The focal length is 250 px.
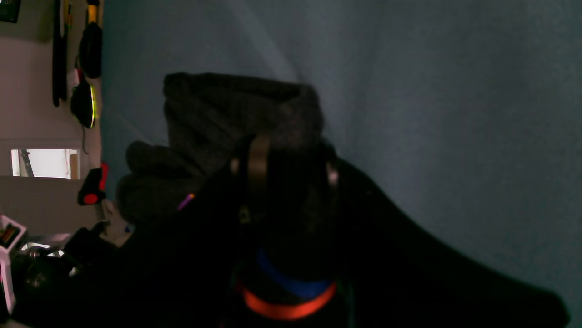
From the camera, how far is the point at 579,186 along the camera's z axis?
0.241ft

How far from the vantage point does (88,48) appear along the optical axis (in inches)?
19.75
